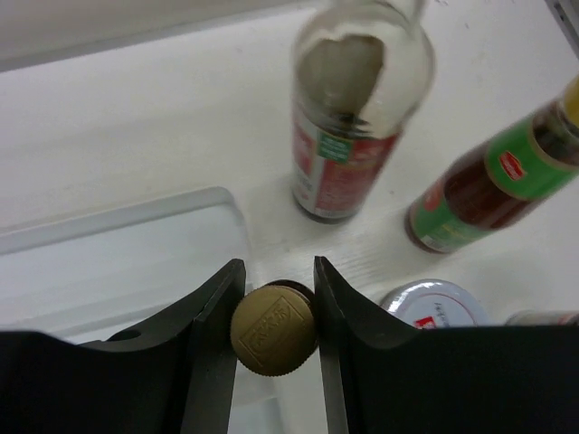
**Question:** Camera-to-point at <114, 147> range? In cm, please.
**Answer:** 33.1 cm

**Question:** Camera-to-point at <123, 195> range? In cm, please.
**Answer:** 31.7 cm

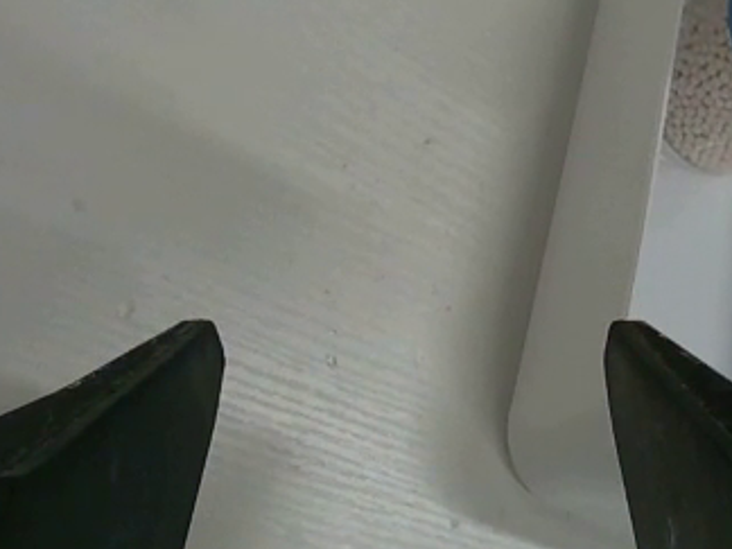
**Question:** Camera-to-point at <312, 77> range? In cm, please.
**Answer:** 23.2 cm

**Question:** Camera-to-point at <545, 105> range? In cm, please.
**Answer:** 26.8 cm

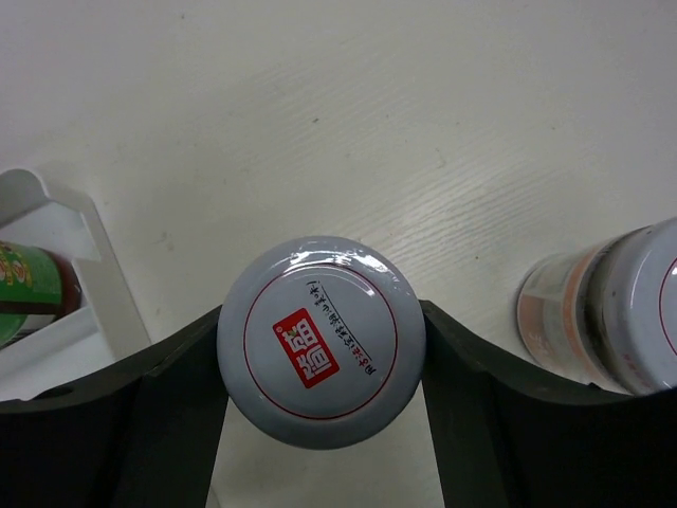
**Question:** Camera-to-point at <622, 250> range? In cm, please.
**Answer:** 12.9 cm

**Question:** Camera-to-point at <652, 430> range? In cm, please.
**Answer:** 3.9 cm

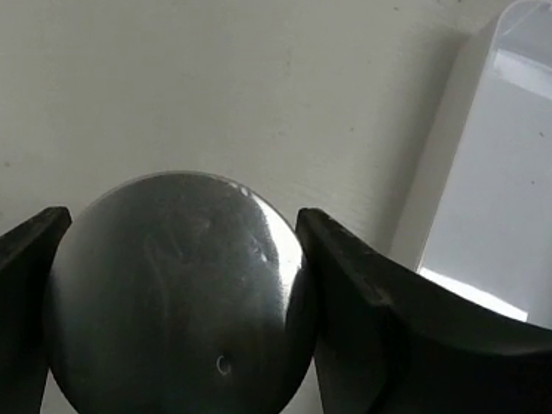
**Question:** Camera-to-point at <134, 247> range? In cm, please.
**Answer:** 11.0 cm

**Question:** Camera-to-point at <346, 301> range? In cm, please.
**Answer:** 10.8 cm

